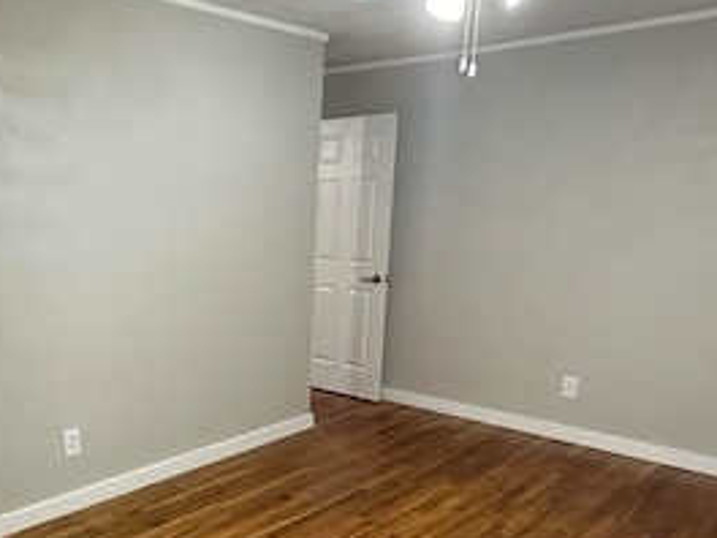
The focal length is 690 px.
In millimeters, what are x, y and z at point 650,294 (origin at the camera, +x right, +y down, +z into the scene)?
(1542, 210, 4245)

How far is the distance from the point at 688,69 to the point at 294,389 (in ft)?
8.67

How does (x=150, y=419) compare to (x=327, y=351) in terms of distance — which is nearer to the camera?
(x=150, y=419)

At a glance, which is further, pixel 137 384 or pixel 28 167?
pixel 137 384

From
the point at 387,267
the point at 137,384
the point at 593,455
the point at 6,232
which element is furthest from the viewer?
the point at 387,267

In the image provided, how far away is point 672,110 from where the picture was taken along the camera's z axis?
13.7 ft

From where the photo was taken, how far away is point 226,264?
3.76 metres

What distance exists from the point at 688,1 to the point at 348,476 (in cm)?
276

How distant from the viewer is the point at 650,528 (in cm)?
330

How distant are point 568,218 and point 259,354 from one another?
1.97 m

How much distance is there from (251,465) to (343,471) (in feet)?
1.70

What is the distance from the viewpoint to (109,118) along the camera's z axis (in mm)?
3067

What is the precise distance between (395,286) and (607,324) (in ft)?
4.57

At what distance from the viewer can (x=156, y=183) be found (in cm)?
332

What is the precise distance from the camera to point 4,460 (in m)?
2.65

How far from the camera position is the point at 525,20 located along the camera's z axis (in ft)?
13.5

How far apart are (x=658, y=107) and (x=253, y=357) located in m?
2.50

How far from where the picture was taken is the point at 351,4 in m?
3.58

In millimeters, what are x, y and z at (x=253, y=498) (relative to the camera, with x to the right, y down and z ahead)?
(-530, 1158, 3265)

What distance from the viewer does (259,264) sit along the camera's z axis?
3.97 m

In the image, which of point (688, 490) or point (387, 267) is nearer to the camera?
point (688, 490)

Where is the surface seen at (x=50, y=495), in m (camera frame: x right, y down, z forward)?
(-1.42, 1.04, 2.83)

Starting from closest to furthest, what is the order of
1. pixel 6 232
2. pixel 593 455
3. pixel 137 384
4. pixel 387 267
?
pixel 6 232
pixel 137 384
pixel 593 455
pixel 387 267
